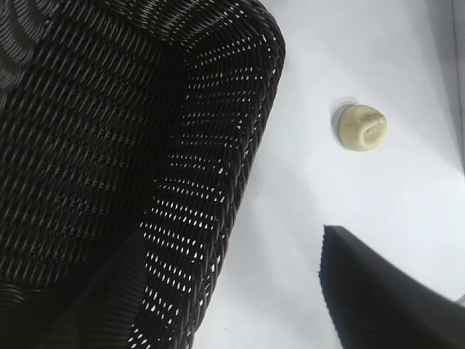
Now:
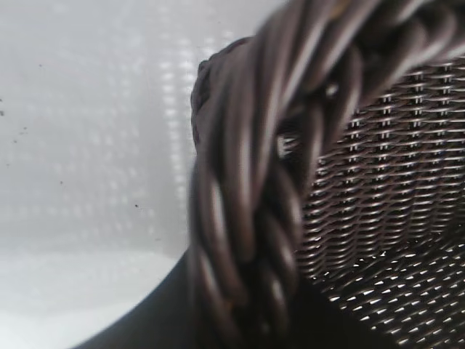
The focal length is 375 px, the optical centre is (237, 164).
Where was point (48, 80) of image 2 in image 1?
out of view
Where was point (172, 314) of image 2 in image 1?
on the gripper
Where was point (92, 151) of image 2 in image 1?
out of view
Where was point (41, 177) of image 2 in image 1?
out of view
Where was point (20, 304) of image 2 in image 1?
out of view
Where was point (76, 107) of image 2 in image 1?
out of view
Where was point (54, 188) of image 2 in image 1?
out of view
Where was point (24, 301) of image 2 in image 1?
out of view
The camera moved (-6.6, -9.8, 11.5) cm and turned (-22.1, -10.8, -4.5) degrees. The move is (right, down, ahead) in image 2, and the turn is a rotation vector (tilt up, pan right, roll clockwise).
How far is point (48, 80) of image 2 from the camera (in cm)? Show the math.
Match in image 1: out of view, so can't triangulate
Estimated depth ≈ 13.7 cm
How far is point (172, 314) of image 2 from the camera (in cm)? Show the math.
Match in image 1: it moves with the camera, so can't triangulate
Estimated depth ≈ 7.1 cm
